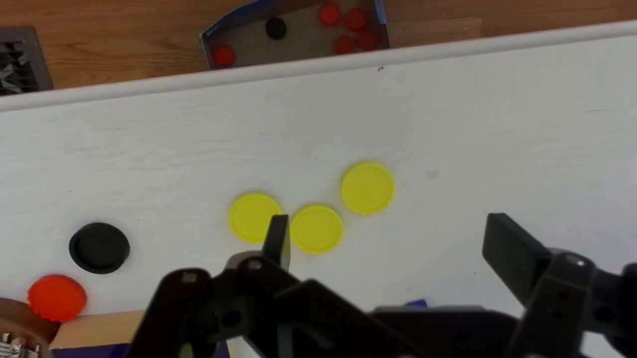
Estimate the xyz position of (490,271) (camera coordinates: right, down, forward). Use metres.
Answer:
(0.114, 0.060, 0.244)

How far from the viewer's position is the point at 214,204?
8.52 inches

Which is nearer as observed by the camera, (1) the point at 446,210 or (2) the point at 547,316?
(2) the point at 547,316

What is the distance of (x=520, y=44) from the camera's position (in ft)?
0.642

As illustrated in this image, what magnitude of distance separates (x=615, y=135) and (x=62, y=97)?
0.310 m

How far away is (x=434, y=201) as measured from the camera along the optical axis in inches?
8.79

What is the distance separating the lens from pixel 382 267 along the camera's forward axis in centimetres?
23.8

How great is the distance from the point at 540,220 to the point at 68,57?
36.11 inches

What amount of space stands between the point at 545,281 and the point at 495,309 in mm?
180

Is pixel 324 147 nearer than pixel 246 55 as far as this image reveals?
Yes

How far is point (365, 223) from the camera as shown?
226mm

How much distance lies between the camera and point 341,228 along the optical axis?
0.224 metres

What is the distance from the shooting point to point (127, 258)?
0.225 m

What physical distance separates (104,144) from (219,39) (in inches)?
16.26

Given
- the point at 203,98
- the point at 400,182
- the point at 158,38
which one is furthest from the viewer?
the point at 158,38

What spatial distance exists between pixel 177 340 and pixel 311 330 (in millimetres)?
31

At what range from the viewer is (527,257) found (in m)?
0.128

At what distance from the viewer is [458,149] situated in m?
0.213

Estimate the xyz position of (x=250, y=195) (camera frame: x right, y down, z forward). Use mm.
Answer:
(-41, 8, 212)

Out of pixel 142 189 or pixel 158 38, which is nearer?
pixel 142 189

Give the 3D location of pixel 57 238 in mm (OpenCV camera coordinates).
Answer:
(-157, 34, 218)

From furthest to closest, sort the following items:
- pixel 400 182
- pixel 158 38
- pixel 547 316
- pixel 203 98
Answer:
pixel 158 38 → pixel 400 182 → pixel 203 98 → pixel 547 316

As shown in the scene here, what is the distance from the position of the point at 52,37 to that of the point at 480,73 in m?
0.893
